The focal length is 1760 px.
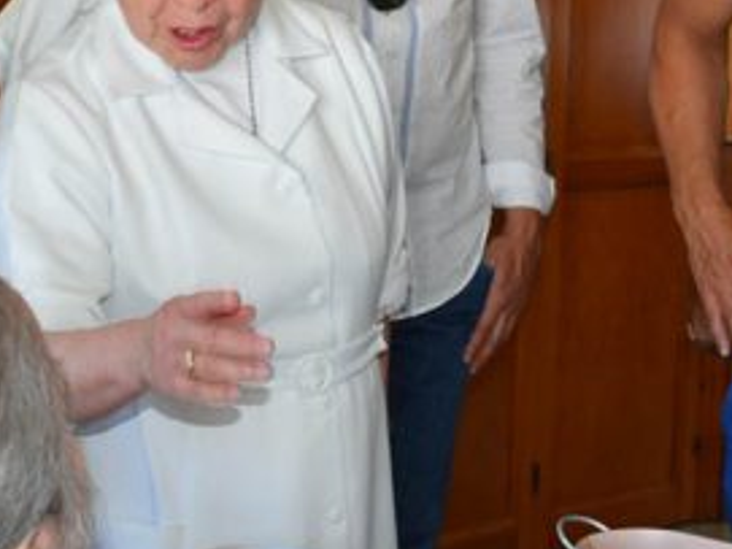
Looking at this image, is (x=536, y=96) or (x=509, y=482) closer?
(x=536, y=96)

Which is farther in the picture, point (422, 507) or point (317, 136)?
point (422, 507)

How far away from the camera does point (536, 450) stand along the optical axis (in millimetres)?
4530

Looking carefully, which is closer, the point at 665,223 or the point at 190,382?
the point at 190,382

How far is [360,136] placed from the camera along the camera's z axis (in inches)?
76.9

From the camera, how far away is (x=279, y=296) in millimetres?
1835

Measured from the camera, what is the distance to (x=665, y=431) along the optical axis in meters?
4.91

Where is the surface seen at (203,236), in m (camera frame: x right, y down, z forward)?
(-0.17, -0.04, 1.82)

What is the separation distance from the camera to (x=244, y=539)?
1825 millimetres

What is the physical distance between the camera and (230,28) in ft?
5.93

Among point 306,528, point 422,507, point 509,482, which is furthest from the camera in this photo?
point 509,482

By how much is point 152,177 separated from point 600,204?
288cm

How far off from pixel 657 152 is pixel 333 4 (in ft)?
7.80

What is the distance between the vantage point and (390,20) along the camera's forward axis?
2505 millimetres

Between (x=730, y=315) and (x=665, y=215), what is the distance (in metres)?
2.66

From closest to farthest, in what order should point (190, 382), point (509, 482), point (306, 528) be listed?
point (190, 382), point (306, 528), point (509, 482)

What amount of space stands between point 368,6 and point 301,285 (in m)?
0.76

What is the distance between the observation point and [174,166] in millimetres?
1814

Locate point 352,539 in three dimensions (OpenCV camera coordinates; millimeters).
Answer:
(-15, 279, 1895)

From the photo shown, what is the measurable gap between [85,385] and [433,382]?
106 centimetres

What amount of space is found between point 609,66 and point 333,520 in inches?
114

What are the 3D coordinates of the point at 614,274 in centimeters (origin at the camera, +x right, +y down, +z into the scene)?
(64, 0, 464)

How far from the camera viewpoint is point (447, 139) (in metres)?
2.62
